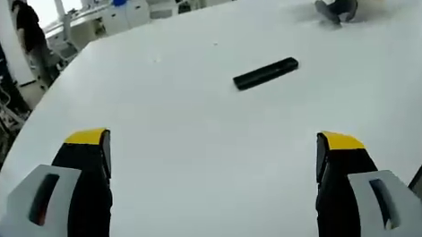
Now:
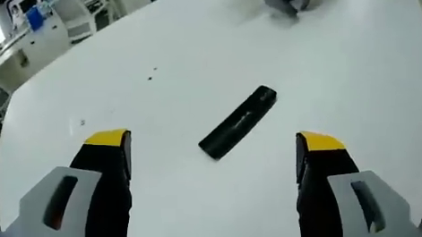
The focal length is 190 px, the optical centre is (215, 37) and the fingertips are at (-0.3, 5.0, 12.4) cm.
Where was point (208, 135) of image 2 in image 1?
[242, 75]
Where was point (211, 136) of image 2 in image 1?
[244, 76]
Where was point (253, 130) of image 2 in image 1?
[276, 79]
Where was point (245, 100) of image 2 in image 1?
[276, 62]
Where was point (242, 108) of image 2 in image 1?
[272, 66]
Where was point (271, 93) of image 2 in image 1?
[295, 63]
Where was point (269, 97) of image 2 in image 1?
[293, 64]
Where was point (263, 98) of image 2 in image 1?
[289, 64]
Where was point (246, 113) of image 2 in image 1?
[275, 69]
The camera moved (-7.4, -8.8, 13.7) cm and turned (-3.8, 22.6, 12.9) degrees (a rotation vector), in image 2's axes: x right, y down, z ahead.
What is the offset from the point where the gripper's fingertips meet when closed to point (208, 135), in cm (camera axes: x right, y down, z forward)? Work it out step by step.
In image 1: (242, 75)
Lens distortion: too large to triangulate
Depth: about 25.8 cm
Right of the camera: about -1.1 cm
Down from the camera: about 14.7 cm
Offset = (right, down, depth) - fingertips = (-1.1, 14.7, 25.8) - (-0.3, 5.0, 12.4) = (-0.8, 9.7, 13.4) cm
Between the fingers? no
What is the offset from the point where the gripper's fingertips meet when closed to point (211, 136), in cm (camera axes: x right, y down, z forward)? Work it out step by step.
In image 1: (244, 76)
Lens distortion: too large to triangulate
Depth: about 25.5 cm
Right of the camera: about -0.7 cm
Down from the camera: about 14.7 cm
Offset = (right, down, depth) - fingertips = (-0.7, 14.7, 25.5) - (-0.3, 5.0, 12.4) = (-0.4, 9.7, 13.1) cm
Between the fingers? no
